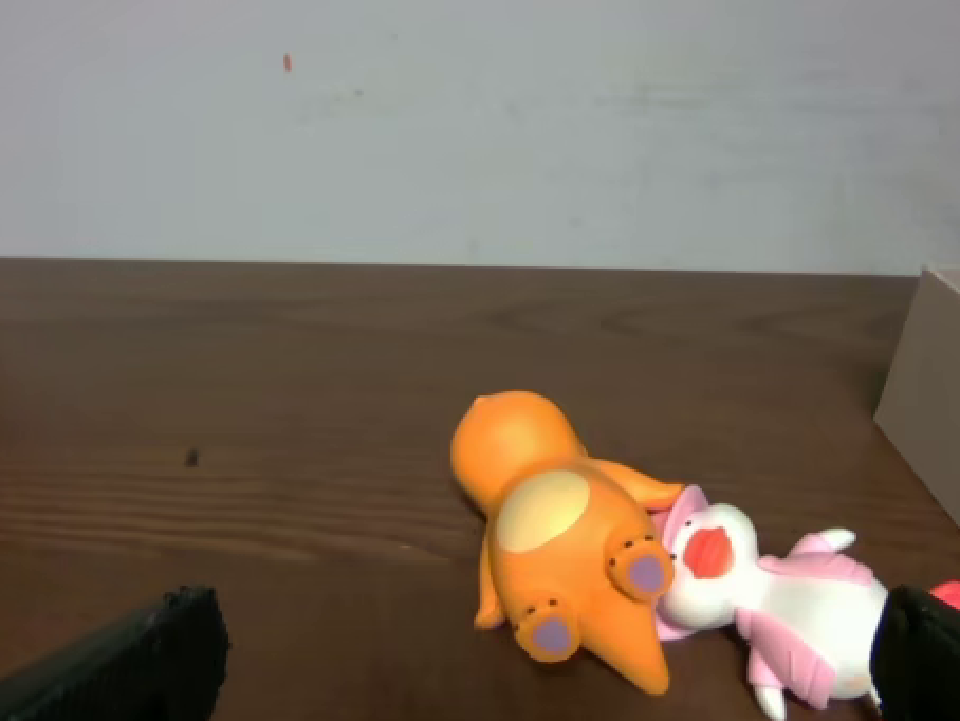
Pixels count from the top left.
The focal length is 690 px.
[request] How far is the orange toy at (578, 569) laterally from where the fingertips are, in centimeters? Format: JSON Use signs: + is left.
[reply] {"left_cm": -1.4}
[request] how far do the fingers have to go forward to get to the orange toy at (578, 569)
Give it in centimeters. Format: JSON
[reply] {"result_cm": 11.9}
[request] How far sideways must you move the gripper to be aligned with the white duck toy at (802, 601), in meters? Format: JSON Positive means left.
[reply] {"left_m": -0.099}
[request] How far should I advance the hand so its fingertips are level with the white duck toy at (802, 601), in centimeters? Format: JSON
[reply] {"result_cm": 12.3}
